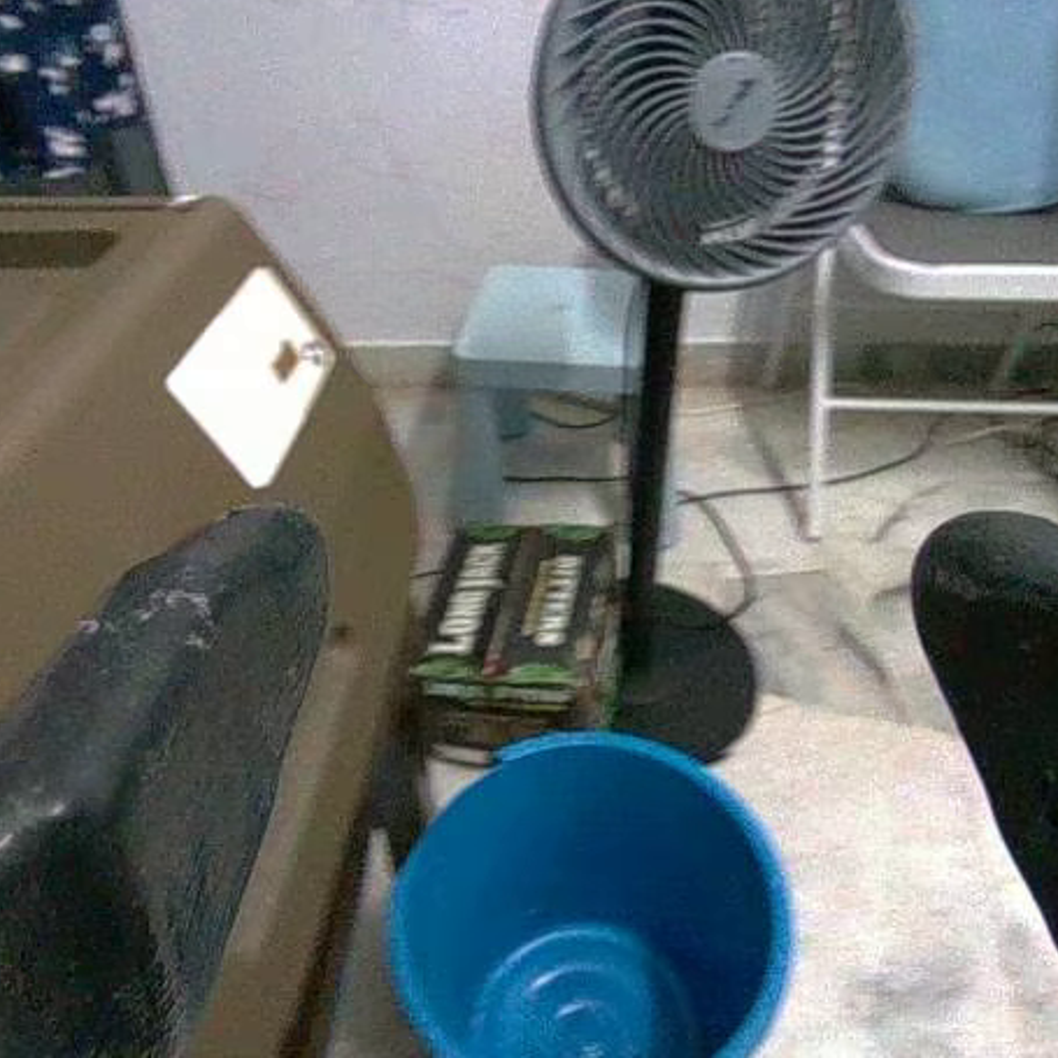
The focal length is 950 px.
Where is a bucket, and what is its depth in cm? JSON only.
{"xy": [594, 905], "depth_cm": 82.0}
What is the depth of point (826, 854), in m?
0.901
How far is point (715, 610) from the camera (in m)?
1.123
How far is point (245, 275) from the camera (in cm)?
37.3
